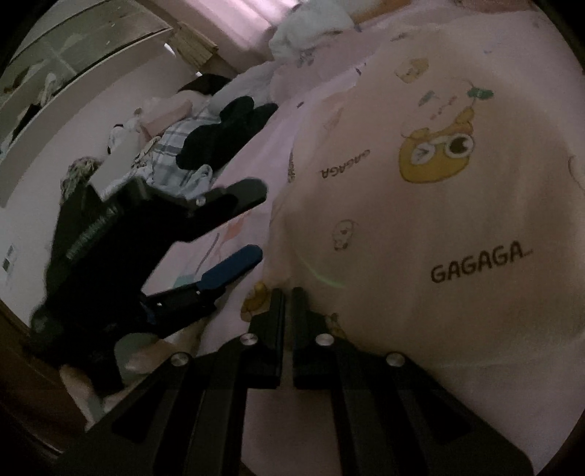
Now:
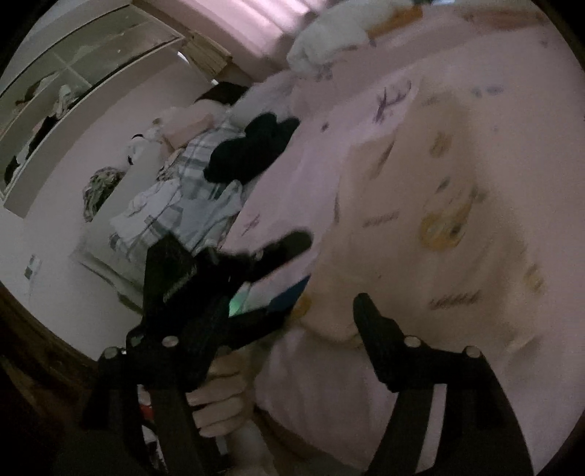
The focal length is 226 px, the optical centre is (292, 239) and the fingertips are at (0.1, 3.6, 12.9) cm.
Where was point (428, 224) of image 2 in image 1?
[411, 149]
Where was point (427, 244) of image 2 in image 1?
[413, 177]
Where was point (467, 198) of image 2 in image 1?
[464, 98]
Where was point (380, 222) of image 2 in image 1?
[345, 167]
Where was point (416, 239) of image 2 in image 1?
[396, 174]
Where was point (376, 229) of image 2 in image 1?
[341, 175]
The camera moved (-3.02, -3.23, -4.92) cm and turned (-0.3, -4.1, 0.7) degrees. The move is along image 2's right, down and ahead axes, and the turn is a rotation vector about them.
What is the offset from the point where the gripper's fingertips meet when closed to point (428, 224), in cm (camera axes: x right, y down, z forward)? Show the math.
Match in image 1: (411, 149)
Lens distortion: too large to triangulate
Estimated depth: about 12.8 cm
Right of the camera: about 8.9 cm
Down from the camera: about -1.0 cm
From the fingertips = (right, down, depth) - fingertips = (8.9, -1.0, 12.8) - (0.1, 3.6, 12.9) = (8.8, -4.6, -0.1) cm
Between the fingers? no
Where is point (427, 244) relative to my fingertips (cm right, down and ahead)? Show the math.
Match in image 1: (413, 177)
Lens distortion: too large to triangulate
Estimated depth: about 12.2 cm
Right of the camera: about 8.3 cm
Down from the camera: about 0.3 cm
From the fingertips = (right, down, depth) - fingertips = (8.3, 0.3, 12.2) - (0.1, 3.6, 12.9) = (8.2, -3.3, -0.7) cm
Between the fingers? no
